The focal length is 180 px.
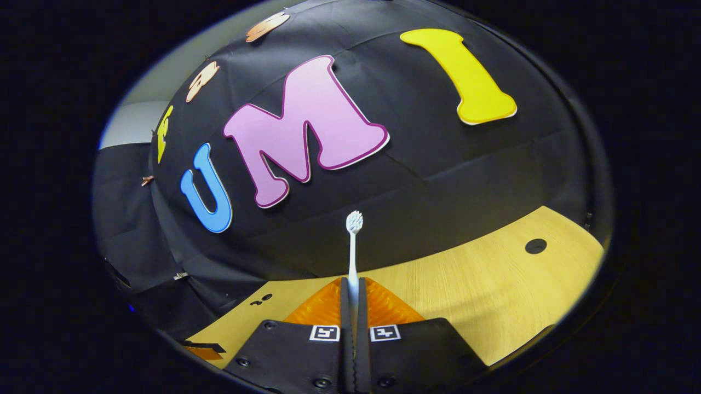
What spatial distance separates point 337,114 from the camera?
0.299 m

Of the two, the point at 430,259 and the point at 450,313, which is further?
the point at 430,259

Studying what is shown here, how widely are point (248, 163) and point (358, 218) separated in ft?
1.153

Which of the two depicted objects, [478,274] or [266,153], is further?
[266,153]

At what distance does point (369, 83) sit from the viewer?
262 mm

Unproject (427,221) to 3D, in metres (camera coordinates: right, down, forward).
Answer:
(0.163, 0.046, 0.348)

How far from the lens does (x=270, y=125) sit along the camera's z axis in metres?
0.331

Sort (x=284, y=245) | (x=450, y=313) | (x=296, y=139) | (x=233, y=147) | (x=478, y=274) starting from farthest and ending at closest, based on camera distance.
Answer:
1. (x=284, y=245)
2. (x=233, y=147)
3. (x=296, y=139)
4. (x=478, y=274)
5. (x=450, y=313)

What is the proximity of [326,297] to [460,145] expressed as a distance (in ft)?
1.105

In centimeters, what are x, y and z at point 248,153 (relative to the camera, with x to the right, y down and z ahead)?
(-25.0, -13.6, 36.7)

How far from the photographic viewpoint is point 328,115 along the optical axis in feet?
0.994

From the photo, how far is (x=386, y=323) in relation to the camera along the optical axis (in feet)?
0.222

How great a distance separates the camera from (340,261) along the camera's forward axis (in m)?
0.462

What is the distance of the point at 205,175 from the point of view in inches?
16.76

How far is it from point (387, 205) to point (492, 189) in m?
0.236

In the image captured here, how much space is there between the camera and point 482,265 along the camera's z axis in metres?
0.255

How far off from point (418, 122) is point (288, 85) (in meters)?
0.290

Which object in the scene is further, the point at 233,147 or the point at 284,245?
the point at 284,245

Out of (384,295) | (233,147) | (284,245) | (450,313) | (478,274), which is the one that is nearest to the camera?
(384,295)

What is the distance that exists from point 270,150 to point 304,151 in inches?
3.45

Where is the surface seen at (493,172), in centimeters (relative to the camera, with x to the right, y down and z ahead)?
(28.8, -6.9, 26.5)

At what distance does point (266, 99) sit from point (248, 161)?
17.9 cm

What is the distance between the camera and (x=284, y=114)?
0.316 meters
